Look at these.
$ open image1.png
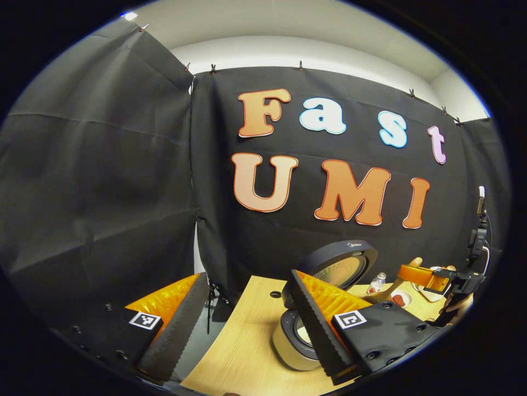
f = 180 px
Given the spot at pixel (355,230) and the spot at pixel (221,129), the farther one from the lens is the spot at pixel (221,129).
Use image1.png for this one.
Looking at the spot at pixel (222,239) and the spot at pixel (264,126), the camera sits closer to the spot at pixel (264,126).
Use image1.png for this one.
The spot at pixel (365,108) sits 71.6 cm from the camera.
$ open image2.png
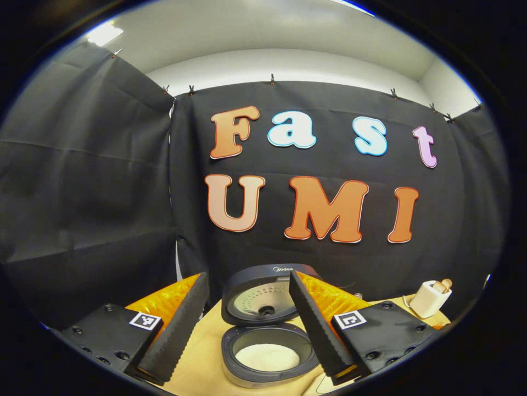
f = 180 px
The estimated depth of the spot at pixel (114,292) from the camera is 42.4 cm.
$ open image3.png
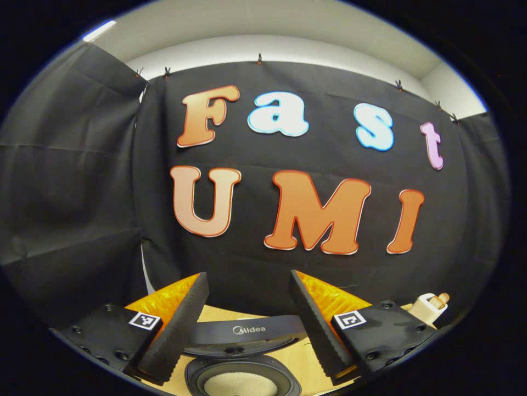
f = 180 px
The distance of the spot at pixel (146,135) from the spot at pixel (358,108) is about 102.3 cm.
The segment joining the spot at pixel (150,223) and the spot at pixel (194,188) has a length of 32.6 cm.
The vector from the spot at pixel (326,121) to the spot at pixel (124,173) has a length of 93.4 cm.
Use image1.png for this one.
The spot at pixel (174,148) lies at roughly 74.6 cm from the camera.
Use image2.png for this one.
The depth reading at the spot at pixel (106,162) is 49.1 cm.
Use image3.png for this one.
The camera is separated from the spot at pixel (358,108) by 58.3 cm.
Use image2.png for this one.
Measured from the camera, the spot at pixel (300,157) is 78.4 cm away.
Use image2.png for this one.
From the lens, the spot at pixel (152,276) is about 69.3 cm away.
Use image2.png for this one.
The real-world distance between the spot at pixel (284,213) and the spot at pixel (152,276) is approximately 77.2 cm.
